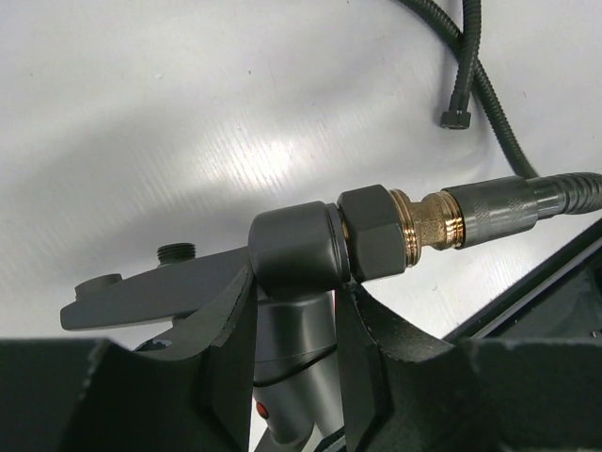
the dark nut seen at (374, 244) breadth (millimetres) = 17
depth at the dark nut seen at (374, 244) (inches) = 5
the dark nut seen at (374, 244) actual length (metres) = 0.03
